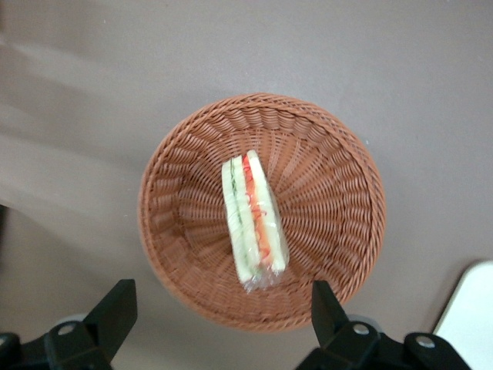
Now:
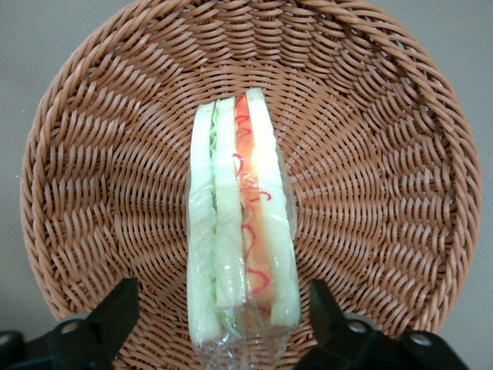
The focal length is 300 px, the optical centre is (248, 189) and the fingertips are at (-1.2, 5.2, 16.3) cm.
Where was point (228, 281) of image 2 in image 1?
[251, 255]
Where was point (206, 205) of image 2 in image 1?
[237, 222]
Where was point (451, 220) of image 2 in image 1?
[370, 223]
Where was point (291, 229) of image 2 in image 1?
[278, 227]
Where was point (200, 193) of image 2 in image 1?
[233, 217]
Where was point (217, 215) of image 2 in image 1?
[242, 226]
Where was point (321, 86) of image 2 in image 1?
[290, 137]
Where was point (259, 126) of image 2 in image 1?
[257, 174]
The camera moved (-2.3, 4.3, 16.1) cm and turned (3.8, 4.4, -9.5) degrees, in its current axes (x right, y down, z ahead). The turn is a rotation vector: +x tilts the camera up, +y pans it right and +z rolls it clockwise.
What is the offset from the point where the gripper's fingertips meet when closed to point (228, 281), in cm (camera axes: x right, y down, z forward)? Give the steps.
In image 1: (251, 255)
Lens distortion: small, but the parallax is too slight for a reliable depth
Estimated depth ≈ 12.5 cm
Right of the camera = (x − centre x) × depth / focal length = (228 − 248) × 12.5 / 300 = -0.8 cm
Down from the camera = (y − centre y) × depth / focal length = (281 − 189) × 12.5 / 300 = 3.8 cm
From the fingertips = (right, down, depth) − fingertips = (-0.8, 3.8, 12.5) − (-1.2, 5.2, 16.3) = (0.4, -1.4, -3.8) cm
Between the fingers? no
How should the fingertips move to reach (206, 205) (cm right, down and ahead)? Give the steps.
In image 1: (237, 222)
Lens distortion: small
With the camera's turn undone = (237, 222) rotated by (-3.8, -4.4, 9.5) degrees = (207, 238)
Disparity in y = 238 − 205 = 33 px
Pixels from centre = 238 − 189 = 49 px
Depth = (focal length × move down − pixels from centre × move ahead) / disparity = (300 × 4.3 − 49 × 16.1) / 33 = (1290 − 788.9) / 33 = 501.1 / 33 = 15.2 cm
Right of the camera = (x − centre x) × depth / focal length = (206 − 248) × 15.2 / 300 = -2.1 cm
Down from the camera = (y − centre y) × depth / focal length = (205 − 189) × 15.2 / 300 = 0.8 cm
From the fingertips = (right, down, depth) − fingertips = (-2.1, 0.8, 15.2) − (-1.2, 5.2, 16.3) = (-0.9, -4.4, -1.1) cm
Between the fingers? no
